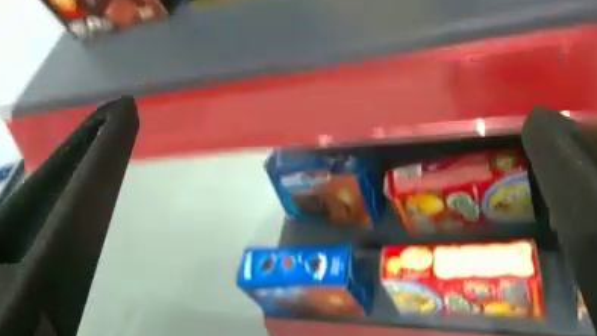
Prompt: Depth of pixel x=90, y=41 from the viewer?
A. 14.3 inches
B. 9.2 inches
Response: A

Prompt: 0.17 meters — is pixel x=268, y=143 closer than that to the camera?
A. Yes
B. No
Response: B

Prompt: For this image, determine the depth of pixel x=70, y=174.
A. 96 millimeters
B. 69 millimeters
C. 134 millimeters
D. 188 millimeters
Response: A

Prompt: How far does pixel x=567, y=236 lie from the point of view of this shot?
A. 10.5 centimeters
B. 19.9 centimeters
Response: A

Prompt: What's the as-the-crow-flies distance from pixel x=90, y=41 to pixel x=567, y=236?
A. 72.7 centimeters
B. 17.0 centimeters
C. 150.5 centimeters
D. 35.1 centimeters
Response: D

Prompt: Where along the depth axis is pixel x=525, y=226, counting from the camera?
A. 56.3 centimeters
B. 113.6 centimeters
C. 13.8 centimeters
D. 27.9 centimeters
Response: A

